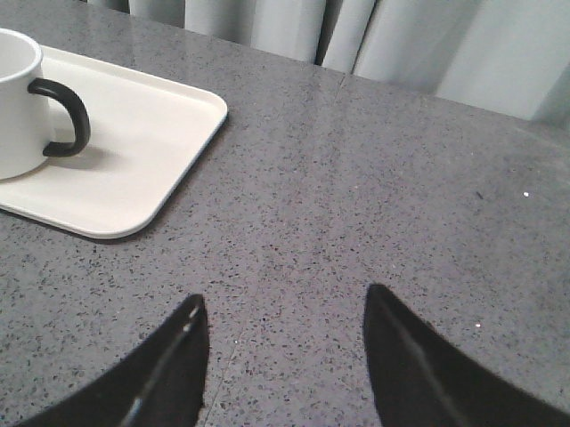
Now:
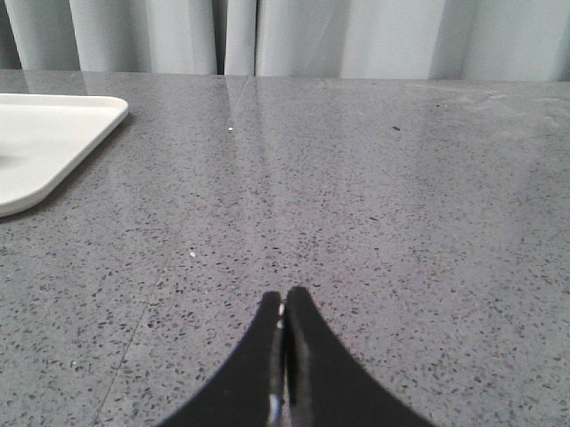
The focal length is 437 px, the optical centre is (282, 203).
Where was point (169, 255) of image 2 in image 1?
[244, 324]
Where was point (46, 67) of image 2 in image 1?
[152, 15]
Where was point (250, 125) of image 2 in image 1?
[336, 156]
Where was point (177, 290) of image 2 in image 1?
[247, 369]
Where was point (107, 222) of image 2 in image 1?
[196, 267]
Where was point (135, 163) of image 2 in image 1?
[226, 188]
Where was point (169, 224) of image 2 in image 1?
[248, 283]
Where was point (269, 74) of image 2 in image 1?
[367, 75]
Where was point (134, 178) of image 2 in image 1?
[223, 210]
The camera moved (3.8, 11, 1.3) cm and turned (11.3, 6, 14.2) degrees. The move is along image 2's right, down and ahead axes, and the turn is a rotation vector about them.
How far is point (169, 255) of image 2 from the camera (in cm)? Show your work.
Match in image 1: (244, 324)
Lens distortion: small
Without the rotation = (244, 324) rotated by (-11.3, -6, -14.2) degrees = (238, 437)
Disparity in y = 437 - 255 = 182 px
Pixels from centre = 437 - 203 = 234 px
Depth = (focal length · move down - pixels from centre · move ahead) / disparity = (437 · 11 - 234 · 1.3) / 182 = (4807 - 304.2) / 182 = 4502.8 / 182 = 24.7 cm
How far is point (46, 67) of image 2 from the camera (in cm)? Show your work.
Match in image 1: (152, 15)
Lens distortion: small
Without the rotation = (152, 15) rotated by (-11.3, -6, -14.2) degrees = (78, 146)
Disparity in y = 146 - 67 = 79 px
Pixels from centre = 146 - 203 = -57 px
Depth = (focal length · move down - pixels from centre · move ahead) / disparity = (437 · 11 - (-57) · 1.3) / 79 = (4807 - (-74.1)) / 79 = 4881.1 / 79 = 61.8 cm
